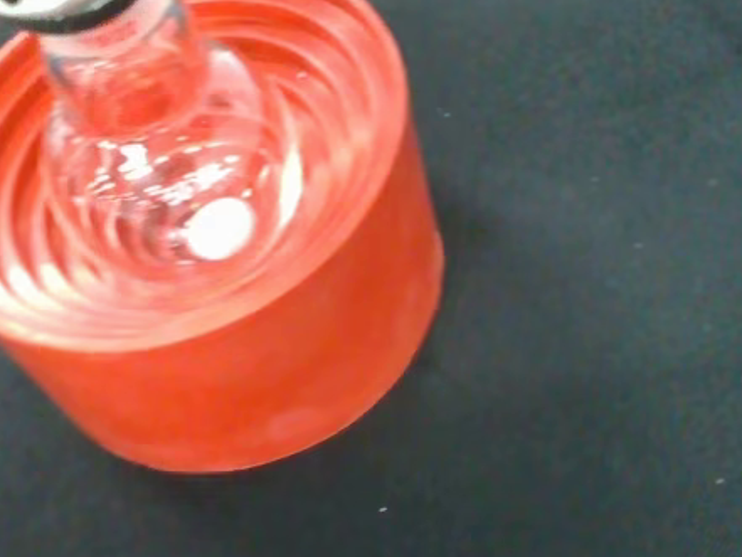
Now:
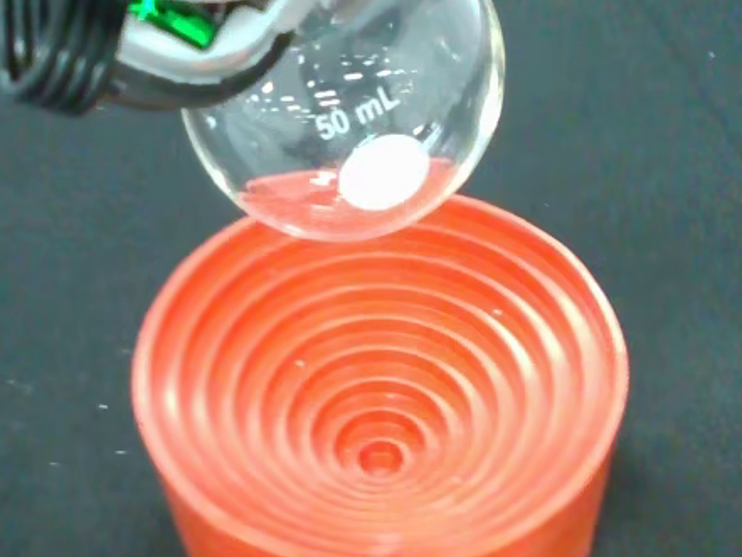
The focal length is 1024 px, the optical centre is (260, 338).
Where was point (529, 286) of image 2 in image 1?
[317, 39]
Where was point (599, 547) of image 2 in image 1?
[445, 300]
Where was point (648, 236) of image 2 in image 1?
out of view
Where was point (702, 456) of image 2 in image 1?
[548, 191]
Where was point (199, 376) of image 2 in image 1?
out of view
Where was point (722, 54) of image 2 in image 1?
out of view
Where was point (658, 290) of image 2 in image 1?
[505, 32]
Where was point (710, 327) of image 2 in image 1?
[558, 59]
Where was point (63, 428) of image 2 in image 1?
out of view
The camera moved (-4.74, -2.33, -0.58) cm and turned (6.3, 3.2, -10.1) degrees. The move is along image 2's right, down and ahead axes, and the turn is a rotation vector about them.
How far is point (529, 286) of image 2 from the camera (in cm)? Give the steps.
In image 1: (317, 39)
Lens distortion: small
With the camera's turn undone = (317, 39) rotated by (-6.3, -3.2, 10.1) degrees = (300, 167)
Parallax in x = 300 - 529 = -229 px
Pixels from centre = 300 - 260 = 40 px
Depth = (focal length * move right - pixels from centre * move ahead) / parallax = (1024 * (-4.74) - 40 * (-0.58)) / (-229) = (-4853.76 - (-23.2)) / (-229) = -4830.56 / (-229) = 21.1 cm
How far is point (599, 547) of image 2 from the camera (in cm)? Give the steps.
In image 1: (445, 300)
Lens distortion: small
With the camera's turn undone = (445, 300) rotated by (-6.3, -3.2, 10.1) degrees = (381, 440)
Parallax in x = 381 - 599 = -218 px
Pixels from centre = 381 - 260 = 121 px
Depth = (focal length * move right - pixels from centre * move ahead) / parallax = (1024 * (-4.74) - 121 * (-0.58)) / (-218) = (-4853.76 - (-70.18)) / (-218) = -4783.58 / (-218) = 21.9 cm
